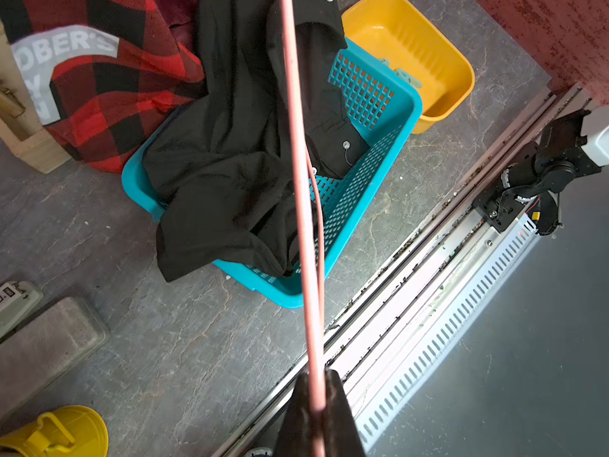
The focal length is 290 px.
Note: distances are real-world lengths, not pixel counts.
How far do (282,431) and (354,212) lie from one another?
30.7 centimetres

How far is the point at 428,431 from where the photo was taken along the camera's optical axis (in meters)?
0.41

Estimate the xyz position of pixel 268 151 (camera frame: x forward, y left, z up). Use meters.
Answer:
(0.357, 0.044, 0.090)

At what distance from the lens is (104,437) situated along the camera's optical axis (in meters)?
0.36

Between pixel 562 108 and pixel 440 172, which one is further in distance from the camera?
pixel 562 108

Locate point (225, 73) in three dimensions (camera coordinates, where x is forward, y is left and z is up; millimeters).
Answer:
(350, 95, 177)

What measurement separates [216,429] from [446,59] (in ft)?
2.21

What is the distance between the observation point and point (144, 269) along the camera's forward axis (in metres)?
0.42

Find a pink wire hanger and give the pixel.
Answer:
[300, 191]

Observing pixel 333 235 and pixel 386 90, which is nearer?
pixel 333 235

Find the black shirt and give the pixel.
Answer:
(229, 156)

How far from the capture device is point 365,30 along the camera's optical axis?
554 mm

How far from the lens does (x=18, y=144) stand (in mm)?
383

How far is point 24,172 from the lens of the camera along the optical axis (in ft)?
1.40

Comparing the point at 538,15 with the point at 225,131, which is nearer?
the point at 225,131

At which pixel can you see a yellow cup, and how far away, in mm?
(57, 438), 293 mm

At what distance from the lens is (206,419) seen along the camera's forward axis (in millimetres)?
384

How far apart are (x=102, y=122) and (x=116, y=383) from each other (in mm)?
300

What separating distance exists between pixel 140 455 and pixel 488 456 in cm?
47.5

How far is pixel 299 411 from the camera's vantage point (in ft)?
0.25
